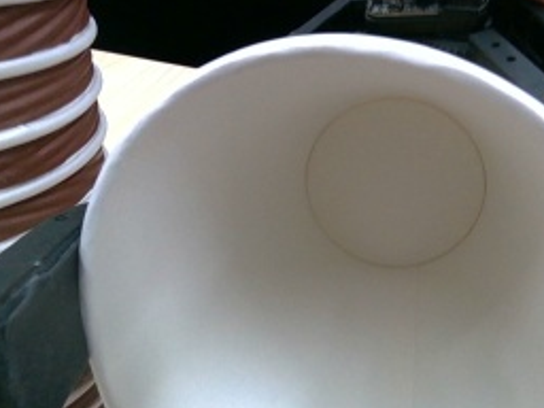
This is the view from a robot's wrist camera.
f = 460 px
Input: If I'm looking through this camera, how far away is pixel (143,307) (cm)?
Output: 7.6 centimetres
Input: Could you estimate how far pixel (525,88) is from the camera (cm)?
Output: 14.6 centimetres
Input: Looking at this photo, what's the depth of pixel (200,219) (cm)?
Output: 8.3 centimetres
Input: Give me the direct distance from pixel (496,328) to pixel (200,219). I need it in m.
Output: 0.055 metres
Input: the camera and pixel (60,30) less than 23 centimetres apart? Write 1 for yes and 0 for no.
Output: 1
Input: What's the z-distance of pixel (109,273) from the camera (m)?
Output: 0.070 metres
